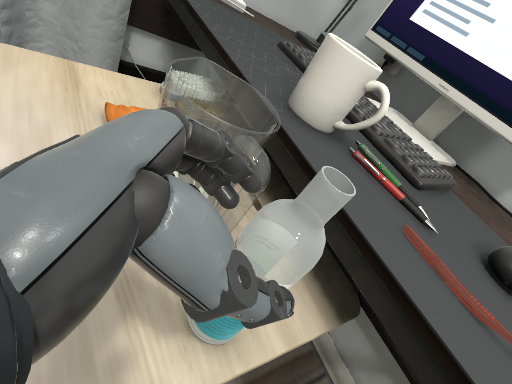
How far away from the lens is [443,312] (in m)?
0.220

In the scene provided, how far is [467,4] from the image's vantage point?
58.3 centimetres

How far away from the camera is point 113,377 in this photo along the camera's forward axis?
0.660 feet

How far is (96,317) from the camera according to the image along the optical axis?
8.71 inches

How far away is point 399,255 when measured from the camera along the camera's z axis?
0.248 m

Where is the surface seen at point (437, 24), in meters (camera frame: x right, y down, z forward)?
(0.400, -0.369, 0.622)

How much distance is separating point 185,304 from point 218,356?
0.173 m

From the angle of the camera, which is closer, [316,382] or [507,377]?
[507,377]

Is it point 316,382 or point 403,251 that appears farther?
point 316,382

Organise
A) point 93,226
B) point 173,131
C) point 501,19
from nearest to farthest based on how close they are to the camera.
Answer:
point 93,226
point 173,131
point 501,19

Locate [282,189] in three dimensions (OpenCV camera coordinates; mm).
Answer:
(45, -4, 485)

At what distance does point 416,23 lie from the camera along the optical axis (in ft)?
2.148

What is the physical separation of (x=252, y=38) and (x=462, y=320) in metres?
0.555

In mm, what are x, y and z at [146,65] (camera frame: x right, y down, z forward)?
(-335, -387, 865)

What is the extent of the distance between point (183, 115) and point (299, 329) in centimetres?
26.5

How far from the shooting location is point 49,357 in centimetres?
19.2

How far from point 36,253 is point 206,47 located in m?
0.542

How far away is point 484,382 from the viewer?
7.34 inches

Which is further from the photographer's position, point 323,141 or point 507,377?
point 323,141

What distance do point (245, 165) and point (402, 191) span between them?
250 millimetres

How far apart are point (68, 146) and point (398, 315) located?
0.272 m

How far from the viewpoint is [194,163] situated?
0.609 feet

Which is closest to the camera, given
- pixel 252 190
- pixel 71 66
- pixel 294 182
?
pixel 252 190
